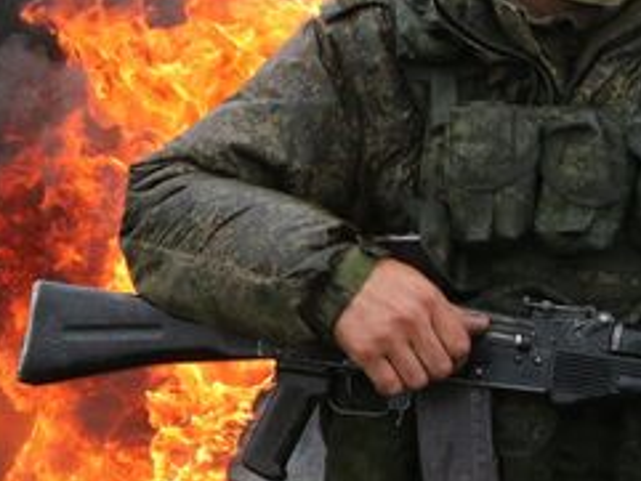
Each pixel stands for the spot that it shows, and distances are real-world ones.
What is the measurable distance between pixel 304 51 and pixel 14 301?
409cm

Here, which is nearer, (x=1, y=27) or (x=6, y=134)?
(x=6, y=134)

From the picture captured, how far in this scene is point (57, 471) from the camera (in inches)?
205

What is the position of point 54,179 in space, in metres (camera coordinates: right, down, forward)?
(-1.25, -0.29, 5.95)

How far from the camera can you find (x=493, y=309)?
1.93 meters

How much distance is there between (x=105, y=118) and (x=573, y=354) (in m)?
4.66

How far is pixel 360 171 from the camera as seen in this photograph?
2015 millimetres

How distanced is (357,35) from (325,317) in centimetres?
49

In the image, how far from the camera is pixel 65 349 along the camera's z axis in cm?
205

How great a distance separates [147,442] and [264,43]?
7.66ft

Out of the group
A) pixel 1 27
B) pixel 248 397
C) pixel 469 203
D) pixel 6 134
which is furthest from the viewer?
pixel 1 27

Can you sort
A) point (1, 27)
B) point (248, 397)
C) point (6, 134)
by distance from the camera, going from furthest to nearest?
point (1, 27)
point (6, 134)
point (248, 397)

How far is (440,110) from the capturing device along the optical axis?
6.30 ft

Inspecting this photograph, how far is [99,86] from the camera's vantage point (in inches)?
259

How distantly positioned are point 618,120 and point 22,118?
4667mm

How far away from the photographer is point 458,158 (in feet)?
6.14

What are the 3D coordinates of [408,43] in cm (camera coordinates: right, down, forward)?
(13, -30, 192)

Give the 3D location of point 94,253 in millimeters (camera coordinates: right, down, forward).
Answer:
(-1029, 56, 5798)

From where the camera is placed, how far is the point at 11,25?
7570 millimetres

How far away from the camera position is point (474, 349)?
6.12 feet

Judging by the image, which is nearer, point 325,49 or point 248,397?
point 325,49

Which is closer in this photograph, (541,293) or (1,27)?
(541,293)

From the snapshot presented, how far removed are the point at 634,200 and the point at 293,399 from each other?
1.95 ft
